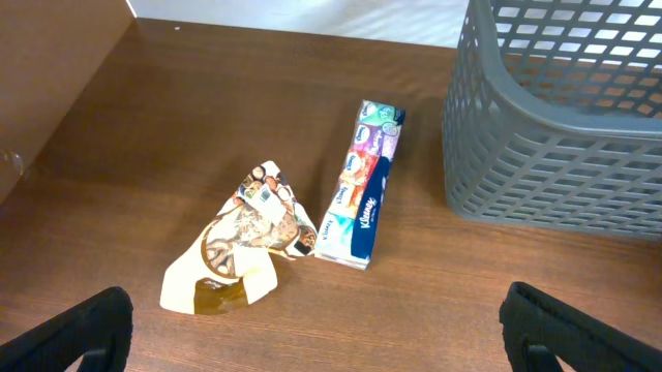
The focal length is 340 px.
> How long is the snack packet @ [219, 278] from one end to the other?
[A] 193 mm [B] 58 mm [C] 105 mm [D] 353 mm
A
> Does the snack packet @ [219, 278] measure less than 200 mm from side to side?
[A] No [B] Yes
B
> Report the depth value at the snack packet @ [219, 278].
[A] 914 mm [B] 423 mm
B
> Please work out how wide the colourful tissue pack @ [348, 228] is.
[A] 309 mm [B] 65 mm [C] 142 mm
B
> Tell me how far into the scene the colourful tissue pack @ [348, 228] sits, measured from the camera.
[A] 887 mm [B] 440 mm
B
